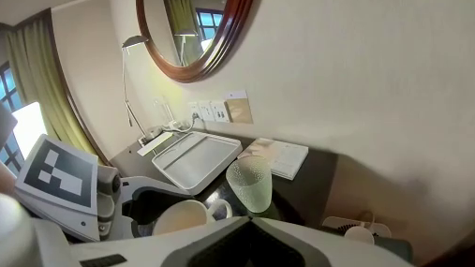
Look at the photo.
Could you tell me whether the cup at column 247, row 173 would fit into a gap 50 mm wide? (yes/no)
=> no
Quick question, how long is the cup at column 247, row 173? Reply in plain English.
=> Taking its longest dimension, the cup at column 247, row 173 measures about 111 mm.
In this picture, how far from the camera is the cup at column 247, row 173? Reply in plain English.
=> Measured from the camera, the cup at column 247, row 173 is 276 mm away.
